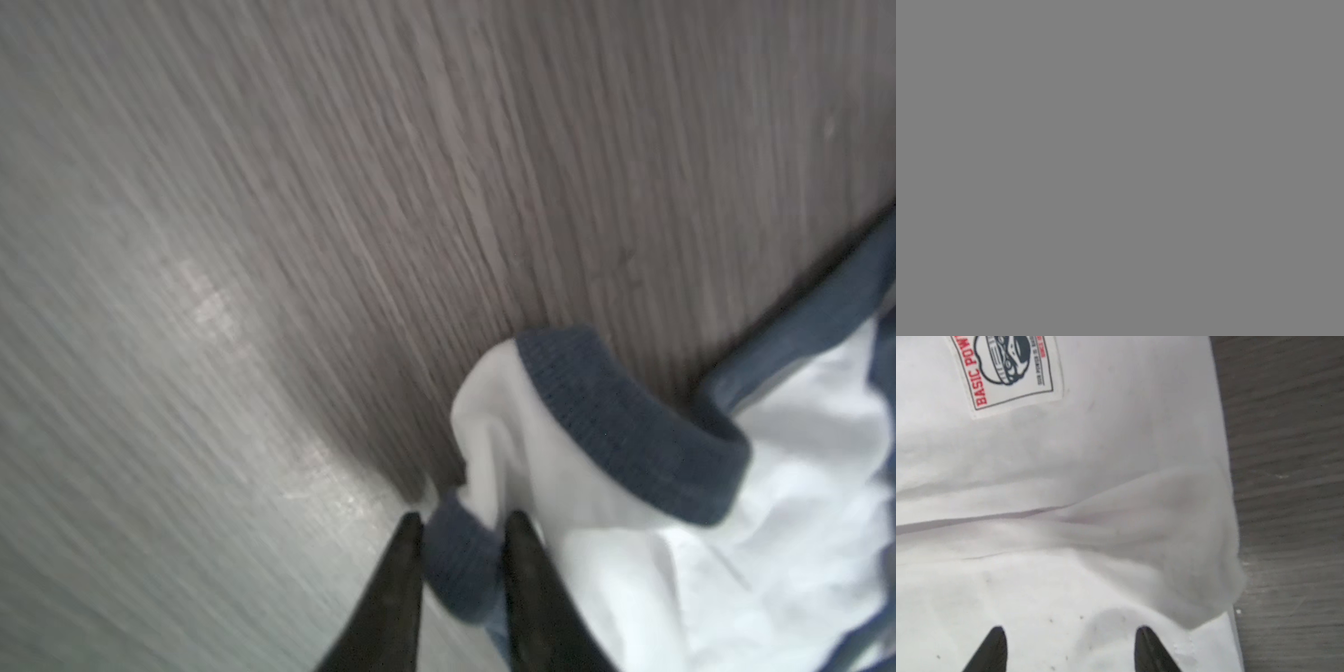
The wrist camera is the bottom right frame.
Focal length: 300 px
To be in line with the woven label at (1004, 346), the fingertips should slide 2.7 centimeters left.
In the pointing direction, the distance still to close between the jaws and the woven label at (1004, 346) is 6.4 centimeters.
